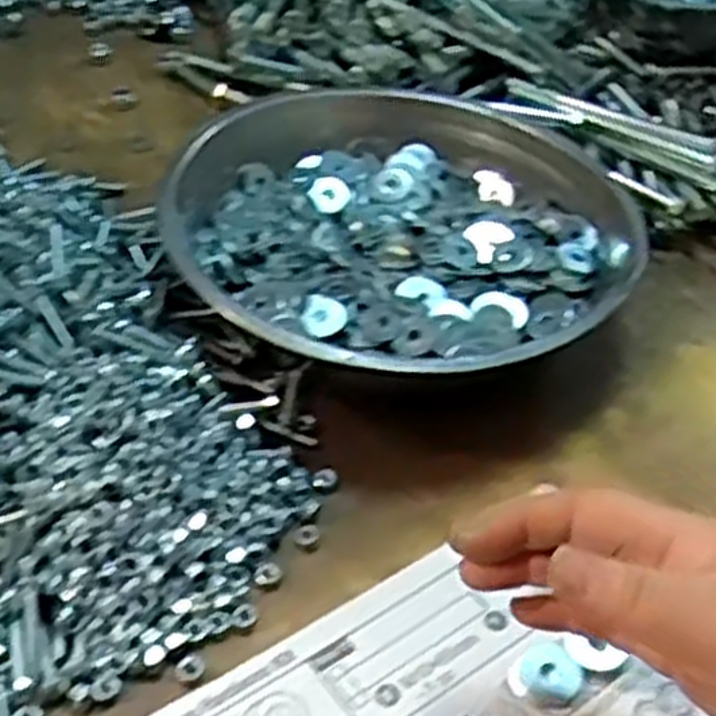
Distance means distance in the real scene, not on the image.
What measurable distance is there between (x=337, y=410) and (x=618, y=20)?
396mm

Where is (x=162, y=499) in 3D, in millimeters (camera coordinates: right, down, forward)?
(-84, 61, 453)

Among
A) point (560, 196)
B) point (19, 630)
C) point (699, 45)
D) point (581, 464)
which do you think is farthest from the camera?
point (699, 45)

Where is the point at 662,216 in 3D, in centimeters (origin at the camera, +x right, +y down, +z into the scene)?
(19.5, -9.0, 67.6)

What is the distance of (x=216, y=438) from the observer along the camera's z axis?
0.483m

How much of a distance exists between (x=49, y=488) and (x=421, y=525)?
6.55 inches

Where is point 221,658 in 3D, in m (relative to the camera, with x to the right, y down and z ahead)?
(-0.055, 0.122, 0.429)

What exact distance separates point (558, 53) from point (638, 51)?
0.061 meters

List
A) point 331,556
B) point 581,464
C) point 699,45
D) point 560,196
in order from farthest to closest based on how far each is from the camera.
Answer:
point 699,45, point 560,196, point 581,464, point 331,556

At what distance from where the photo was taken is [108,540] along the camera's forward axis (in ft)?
1.422

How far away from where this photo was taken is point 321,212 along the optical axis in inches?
25.40

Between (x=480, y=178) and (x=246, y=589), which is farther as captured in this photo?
(x=480, y=178)

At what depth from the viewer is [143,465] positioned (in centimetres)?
45.2

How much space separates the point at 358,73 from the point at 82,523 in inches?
16.12

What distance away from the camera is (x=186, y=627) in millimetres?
432

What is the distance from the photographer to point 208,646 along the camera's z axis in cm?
43.1

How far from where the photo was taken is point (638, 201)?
2.222 ft

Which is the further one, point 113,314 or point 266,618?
point 113,314

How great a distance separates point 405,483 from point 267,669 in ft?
0.448

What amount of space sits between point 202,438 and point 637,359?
253mm

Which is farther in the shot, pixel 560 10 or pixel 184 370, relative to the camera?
pixel 560 10

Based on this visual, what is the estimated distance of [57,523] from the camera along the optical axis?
1.437 ft

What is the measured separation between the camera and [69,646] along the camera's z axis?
421 millimetres
